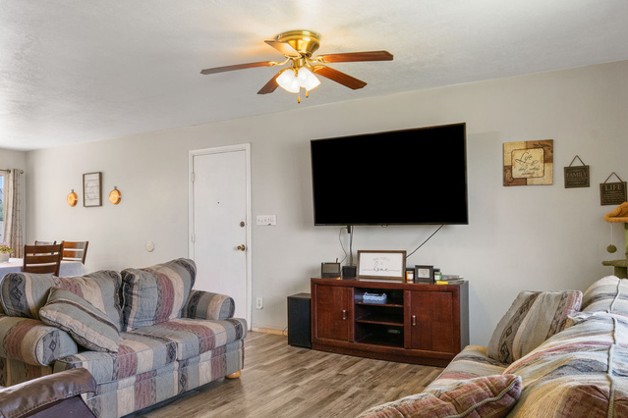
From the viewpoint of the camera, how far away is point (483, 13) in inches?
124

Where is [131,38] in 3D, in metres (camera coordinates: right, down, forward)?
(-1.19, -1.10, 3.36)

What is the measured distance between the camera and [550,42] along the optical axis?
366cm

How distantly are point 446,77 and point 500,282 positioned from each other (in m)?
1.77

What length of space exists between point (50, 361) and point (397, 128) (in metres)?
3.51

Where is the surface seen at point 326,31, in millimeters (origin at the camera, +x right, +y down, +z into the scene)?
(70, -1106, 3340)

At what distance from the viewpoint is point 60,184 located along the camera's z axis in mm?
7371

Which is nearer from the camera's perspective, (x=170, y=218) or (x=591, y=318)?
(x=591, y=318)

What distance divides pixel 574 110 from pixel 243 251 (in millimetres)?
3424

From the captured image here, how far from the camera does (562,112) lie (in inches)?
168

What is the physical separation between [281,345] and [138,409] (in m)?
2.11

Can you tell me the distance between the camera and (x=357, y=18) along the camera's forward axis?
10.3 feet

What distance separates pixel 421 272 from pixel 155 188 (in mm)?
3635

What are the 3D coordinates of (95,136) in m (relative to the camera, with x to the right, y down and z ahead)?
(-2.91, -0.95, 6.75)

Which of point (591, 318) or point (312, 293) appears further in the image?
point (312, 293)

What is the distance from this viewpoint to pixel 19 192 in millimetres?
7569

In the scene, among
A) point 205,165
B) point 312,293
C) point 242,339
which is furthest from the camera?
point 205,165

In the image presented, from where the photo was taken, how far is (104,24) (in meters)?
3.10

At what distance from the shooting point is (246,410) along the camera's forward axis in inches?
122

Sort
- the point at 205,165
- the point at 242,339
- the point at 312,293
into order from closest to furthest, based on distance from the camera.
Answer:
the point at 242,339, the point at 312,293, the point at 205,165

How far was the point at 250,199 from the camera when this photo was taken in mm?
5678

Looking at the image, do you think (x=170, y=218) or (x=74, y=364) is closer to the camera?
(x=74, y=364)

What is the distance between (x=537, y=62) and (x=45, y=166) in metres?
6.67
